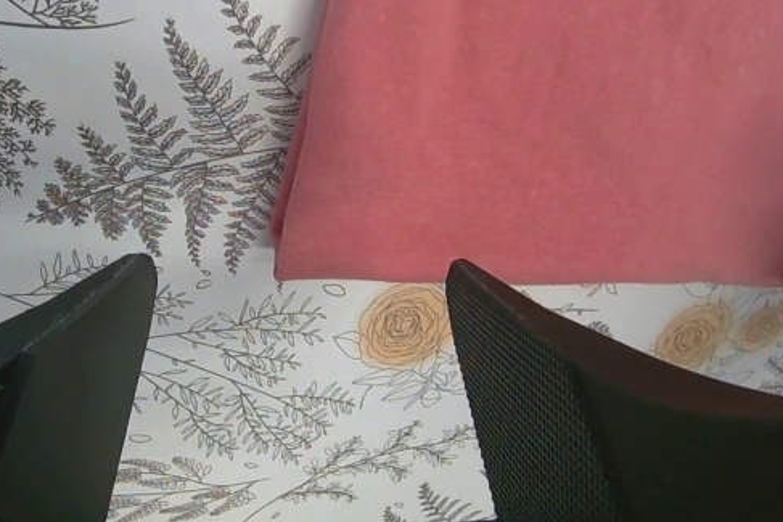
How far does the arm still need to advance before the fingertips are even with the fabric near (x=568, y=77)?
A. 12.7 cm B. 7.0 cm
B.
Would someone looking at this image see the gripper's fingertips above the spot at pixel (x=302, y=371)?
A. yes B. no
A.
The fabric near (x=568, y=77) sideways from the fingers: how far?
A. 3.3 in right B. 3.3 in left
A.
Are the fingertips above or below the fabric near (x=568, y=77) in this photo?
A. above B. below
B.
